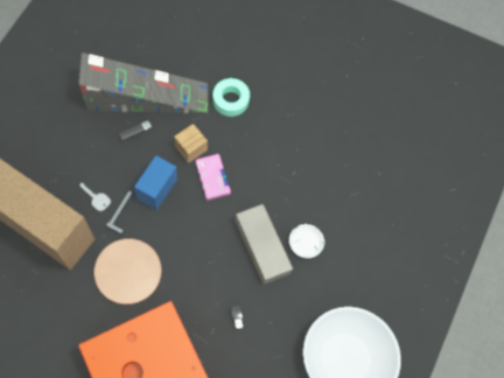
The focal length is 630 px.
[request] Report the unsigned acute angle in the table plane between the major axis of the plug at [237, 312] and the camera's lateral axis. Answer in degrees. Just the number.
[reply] 79
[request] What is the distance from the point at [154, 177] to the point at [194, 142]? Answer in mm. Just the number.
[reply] 88
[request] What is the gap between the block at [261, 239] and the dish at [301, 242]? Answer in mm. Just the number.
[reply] 16
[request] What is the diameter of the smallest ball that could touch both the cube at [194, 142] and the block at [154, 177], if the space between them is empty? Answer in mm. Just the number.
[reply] 34
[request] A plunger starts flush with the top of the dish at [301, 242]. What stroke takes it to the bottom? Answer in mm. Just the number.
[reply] 9
